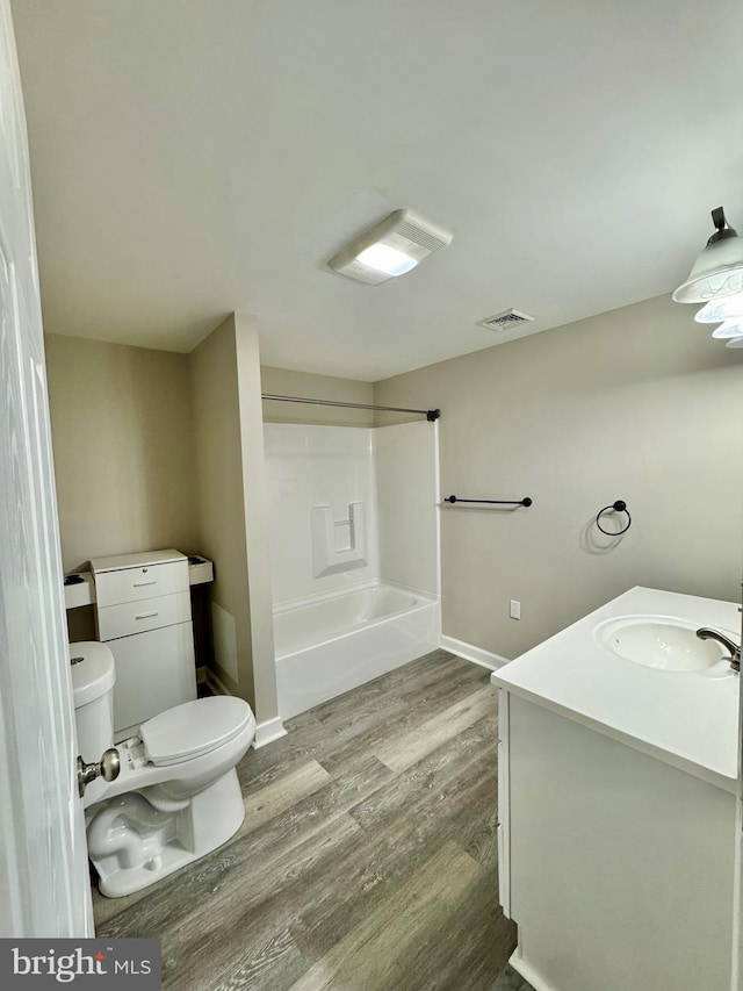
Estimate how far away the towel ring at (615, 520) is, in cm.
204.9
